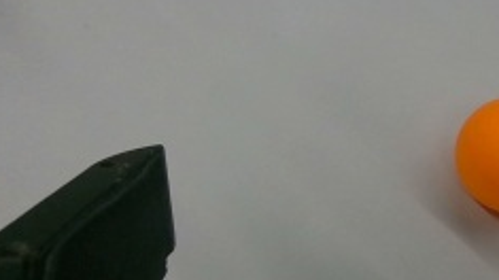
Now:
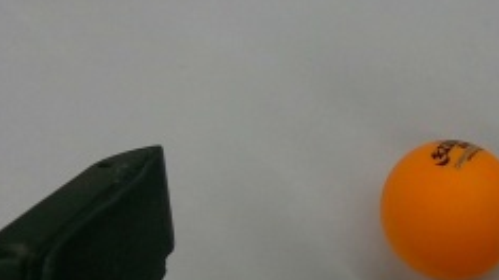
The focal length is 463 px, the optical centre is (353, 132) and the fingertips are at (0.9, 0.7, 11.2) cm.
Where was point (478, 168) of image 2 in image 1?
out of view
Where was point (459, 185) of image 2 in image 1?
out of view
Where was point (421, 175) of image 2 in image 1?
[497, 118]
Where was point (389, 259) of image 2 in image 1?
[456, 195]
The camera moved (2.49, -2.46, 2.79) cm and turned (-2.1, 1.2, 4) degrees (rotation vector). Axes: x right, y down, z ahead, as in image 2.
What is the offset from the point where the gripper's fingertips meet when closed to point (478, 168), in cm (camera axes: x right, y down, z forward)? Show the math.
Match in image 1: out of view, so can't triangulate
Depth ≈ 12.1 cm
Right of the camera = (x - centre x) × depth / focal length = (478 - 353) × 12.1 / 463 = 3.3 cm
Down from the camera = (y - centre y) × depth / focal length = (168 - 132) × 12.1 / 463 = 0.9 cm
From the fingertips = (right, down, depth) - fingertips = (3.3, 0.9, 12.1) - (0.9, 0.7, 11.2) = (2.4, 0.2, 0.9) cm
Between the fingers? maybe
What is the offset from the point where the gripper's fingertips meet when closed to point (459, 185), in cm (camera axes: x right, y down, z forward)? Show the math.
Match in image 1: out of view, so can't triangulate
Depth ≈ 11.9 cm
Right of the camera = (x - centre x) × depth / focal length = (459 - 353) × 11.9 / 463 = 2.7 cm
Down from the camera = (y - centre y) × depth / focal length = (185 - 132) × 11.9 / 463 = 1.4 cm
From the fingertips = (right, down, depth) - fingertips = (2.7, 1.4, 11.9) - (0.9, 0.7, 11.2) = (1.8, 0.7, 0.7) cm
Between the fingers? yes
